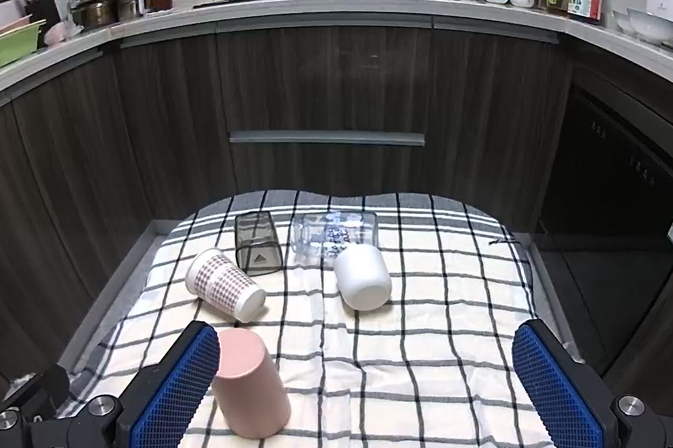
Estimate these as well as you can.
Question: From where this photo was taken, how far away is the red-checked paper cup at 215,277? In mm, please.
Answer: approx. 454 millimetres

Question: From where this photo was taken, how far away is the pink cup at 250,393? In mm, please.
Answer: approx. 302 millimetres

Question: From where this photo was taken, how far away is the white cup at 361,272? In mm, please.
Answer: approx. 474 millimetres

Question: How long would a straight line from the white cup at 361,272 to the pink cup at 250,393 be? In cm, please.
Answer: approx. 21.4 centimetres

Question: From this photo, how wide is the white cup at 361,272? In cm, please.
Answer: approx. 6.3 centimetres

